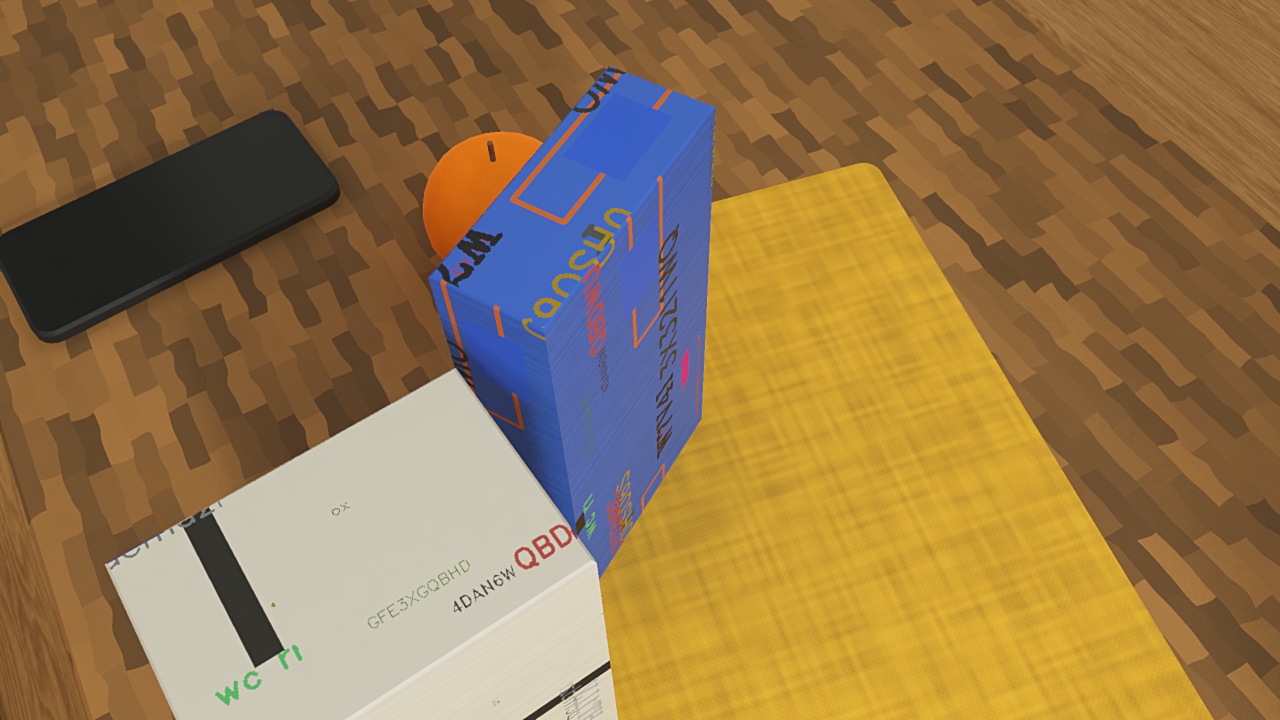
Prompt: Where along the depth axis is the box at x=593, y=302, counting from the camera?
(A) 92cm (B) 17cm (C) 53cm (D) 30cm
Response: D

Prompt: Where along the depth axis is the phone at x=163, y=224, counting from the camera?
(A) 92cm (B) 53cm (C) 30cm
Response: B

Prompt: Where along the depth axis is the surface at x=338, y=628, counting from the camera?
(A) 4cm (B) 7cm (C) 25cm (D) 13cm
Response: C

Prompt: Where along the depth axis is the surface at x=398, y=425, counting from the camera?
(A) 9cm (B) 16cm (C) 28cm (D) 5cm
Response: C

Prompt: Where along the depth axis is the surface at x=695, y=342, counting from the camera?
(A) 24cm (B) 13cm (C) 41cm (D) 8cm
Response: C

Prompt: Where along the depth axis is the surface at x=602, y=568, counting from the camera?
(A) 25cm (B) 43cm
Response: B

